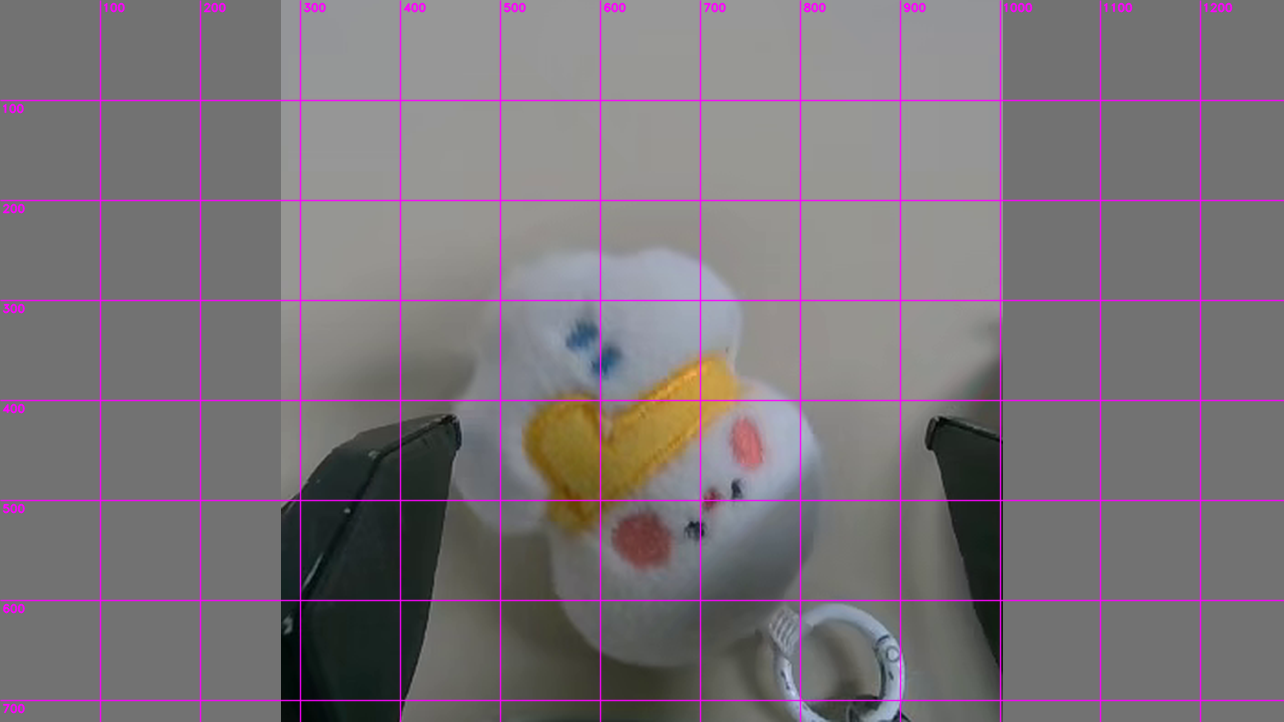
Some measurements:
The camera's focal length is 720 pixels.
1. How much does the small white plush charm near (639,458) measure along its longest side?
That's around 6.8 centimetres.
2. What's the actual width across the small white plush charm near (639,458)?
Close to 4.7 centimetres.
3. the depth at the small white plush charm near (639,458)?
It's roughly 10.7 centimetres from the lens.
